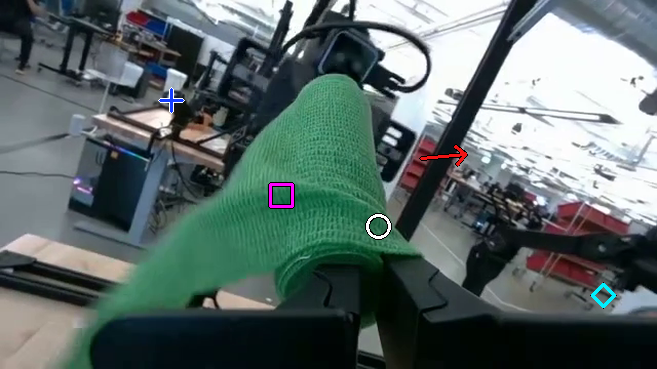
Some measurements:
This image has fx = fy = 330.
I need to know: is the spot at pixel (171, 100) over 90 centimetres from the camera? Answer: yes
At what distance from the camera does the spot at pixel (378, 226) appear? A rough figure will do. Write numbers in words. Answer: nine centimetres
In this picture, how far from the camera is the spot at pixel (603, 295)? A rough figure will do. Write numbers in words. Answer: four hundred ninety-five centimetres
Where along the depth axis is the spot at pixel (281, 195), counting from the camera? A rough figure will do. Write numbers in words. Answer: ten centimetres
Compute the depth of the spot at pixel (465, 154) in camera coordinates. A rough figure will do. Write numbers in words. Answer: five hundred ten centimetres
